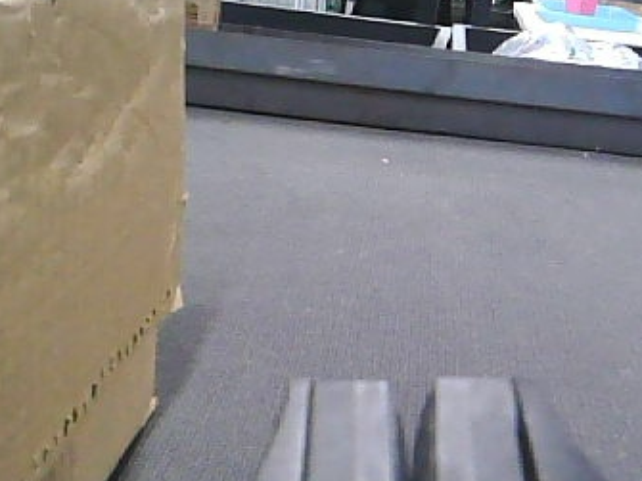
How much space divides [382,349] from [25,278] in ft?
0.936

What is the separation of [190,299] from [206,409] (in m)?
0.127

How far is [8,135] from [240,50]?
0.852 metres

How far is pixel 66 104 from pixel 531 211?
53.1 centimetres

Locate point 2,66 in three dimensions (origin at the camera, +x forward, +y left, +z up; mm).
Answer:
(228, 73, 41)

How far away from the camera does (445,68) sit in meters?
1.029

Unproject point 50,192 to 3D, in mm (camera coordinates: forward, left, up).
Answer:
(264, 72, 13)

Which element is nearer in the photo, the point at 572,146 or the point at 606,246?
the point at 606,246

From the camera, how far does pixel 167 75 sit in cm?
37.2

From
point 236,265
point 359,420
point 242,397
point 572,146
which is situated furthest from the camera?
point 572,146

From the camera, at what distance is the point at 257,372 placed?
1.578 ft

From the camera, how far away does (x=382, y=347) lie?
0.514 m

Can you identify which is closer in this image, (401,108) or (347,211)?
(347,211)

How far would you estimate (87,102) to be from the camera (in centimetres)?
29.0

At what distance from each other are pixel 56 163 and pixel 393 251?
40.0 centimetres

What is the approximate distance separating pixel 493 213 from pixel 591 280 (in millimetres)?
133

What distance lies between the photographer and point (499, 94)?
1028 millimetres

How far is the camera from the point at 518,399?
4.13 inches

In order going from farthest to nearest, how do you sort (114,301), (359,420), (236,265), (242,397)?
(236,265) → (242,397) → (114,301) → (359,420)

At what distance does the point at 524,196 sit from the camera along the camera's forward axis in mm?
785

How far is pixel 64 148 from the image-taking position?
0.890 feet

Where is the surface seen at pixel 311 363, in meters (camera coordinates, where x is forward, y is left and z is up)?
(0.494, 0.005, -0.063)

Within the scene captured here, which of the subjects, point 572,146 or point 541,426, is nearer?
point 541,426
